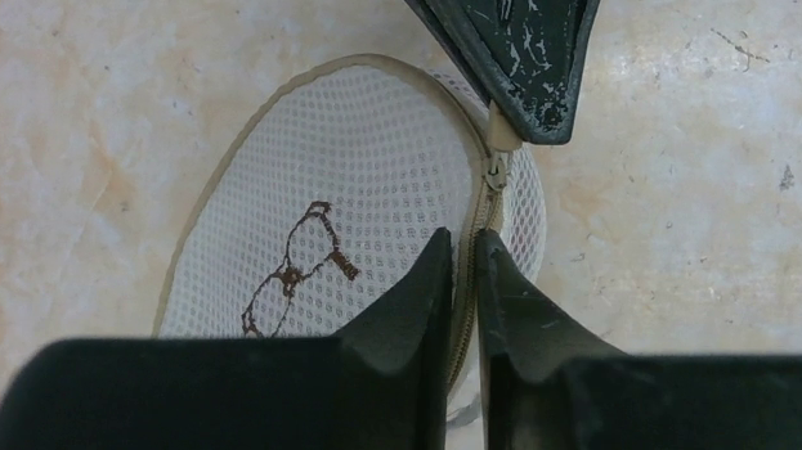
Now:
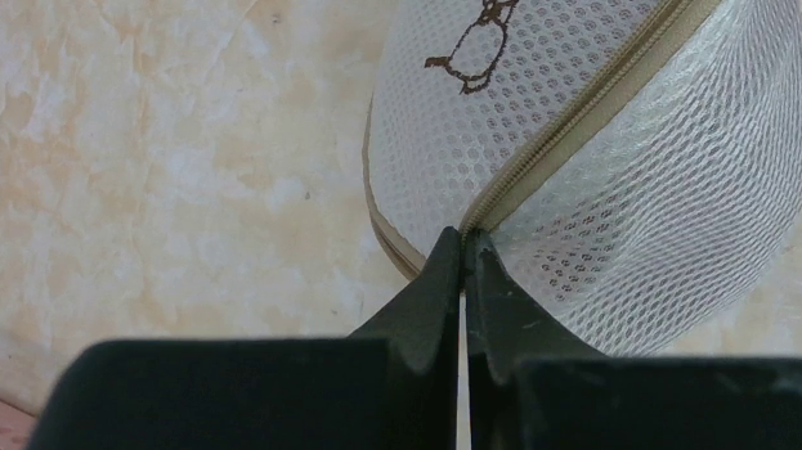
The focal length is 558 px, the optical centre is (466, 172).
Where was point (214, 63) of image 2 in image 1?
[68, 259]
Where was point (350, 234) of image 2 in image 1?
hidden
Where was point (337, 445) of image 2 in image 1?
on the gripper
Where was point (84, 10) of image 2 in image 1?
out of view
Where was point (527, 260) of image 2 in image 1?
hidden
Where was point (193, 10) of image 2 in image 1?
[41, 212]
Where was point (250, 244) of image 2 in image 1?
hidden
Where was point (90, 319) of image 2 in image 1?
out of view
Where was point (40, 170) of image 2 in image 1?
out of view
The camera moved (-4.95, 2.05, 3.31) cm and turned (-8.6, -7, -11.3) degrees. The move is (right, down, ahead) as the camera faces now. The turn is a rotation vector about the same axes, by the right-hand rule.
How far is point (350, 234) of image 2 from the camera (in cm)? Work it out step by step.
In image 1: hidden, so can't triangulate
Estimated depth ≈ 29.4 cm
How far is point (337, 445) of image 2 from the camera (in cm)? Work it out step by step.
In image 1: it moves with the camera, so can't triangulate
Estimated depth ≈ 3.0 cm
